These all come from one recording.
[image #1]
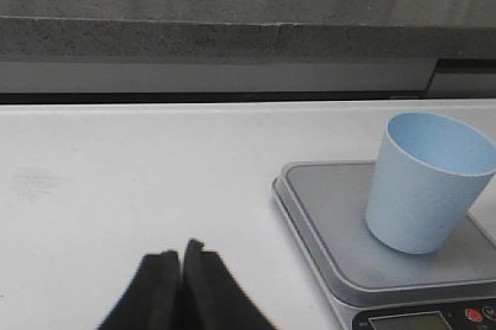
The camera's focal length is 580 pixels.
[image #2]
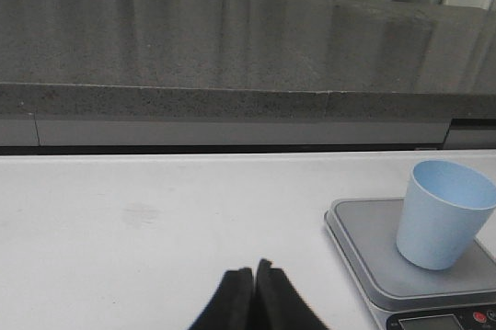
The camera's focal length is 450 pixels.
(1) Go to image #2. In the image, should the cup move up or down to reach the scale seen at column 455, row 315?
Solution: down
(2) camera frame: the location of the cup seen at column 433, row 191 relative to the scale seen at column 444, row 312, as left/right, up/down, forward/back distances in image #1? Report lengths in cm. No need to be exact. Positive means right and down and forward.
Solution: [-2, -8, -2]
